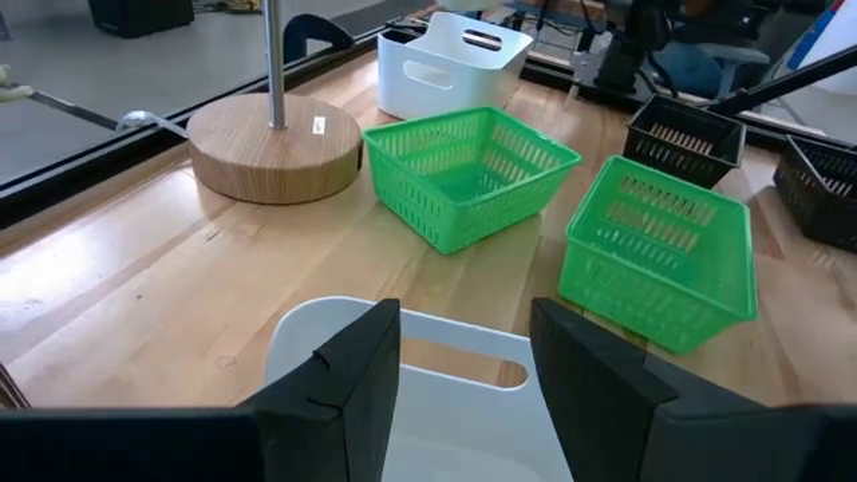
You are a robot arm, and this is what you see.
Question: How far apart sideways are the gripper tips and the white basket @ <474, 434>, and in what direction? Use millimetres.
Answer: right 10 mm

Question: Going by the picture from the wrist, should the gripper shift up or shift down to point at the white basket @ <474, 434>?
Answer: down

Question: In the direction the gripper is pointing, how far off is the white basket @ <474, 434>? Use millimetres.
Answer: ~68 mm

Question: Can you tell how far the black basket @ <686, 149> is from the camera? Use millimetres.
Answer: ~437 mm

